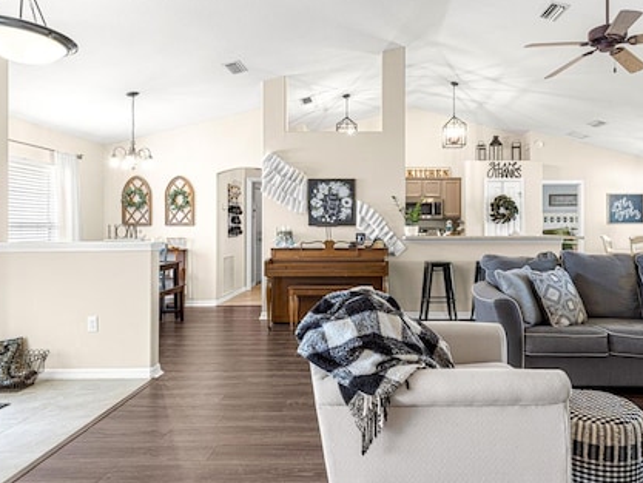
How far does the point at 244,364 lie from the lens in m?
4.37

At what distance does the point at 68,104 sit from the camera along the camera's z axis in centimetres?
579

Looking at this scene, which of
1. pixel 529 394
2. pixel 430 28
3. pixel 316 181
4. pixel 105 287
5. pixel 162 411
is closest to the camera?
pixel 529 394

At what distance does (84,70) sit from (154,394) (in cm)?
315

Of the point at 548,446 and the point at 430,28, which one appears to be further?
the point at 430,28

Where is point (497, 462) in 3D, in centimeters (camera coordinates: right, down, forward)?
(63, 78, 181)

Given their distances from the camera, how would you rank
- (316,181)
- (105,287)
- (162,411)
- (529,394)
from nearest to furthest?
1. (529,394)
2. (162,411)
3. (105,287)
4. (316,181)

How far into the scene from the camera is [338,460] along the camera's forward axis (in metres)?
1.86

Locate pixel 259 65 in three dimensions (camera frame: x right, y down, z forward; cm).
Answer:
(-67, -197, 579)

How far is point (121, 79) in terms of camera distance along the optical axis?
17.7 ft

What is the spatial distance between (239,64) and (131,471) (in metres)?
4.26

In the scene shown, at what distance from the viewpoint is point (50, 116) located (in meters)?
6.05

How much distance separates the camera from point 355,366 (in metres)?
1.80

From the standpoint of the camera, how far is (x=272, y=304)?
598 cm

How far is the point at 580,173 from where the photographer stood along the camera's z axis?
29.4 feet

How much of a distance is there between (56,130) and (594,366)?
6.30m

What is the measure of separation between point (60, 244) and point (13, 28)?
76.0 inches

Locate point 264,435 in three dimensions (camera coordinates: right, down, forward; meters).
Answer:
(-0.30, 1.05, 2.90)

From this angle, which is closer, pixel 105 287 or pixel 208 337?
pixel 105 287

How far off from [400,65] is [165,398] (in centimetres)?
446

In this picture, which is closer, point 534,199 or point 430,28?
point 430,28

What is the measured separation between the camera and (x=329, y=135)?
6309 mm

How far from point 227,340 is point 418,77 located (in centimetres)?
448
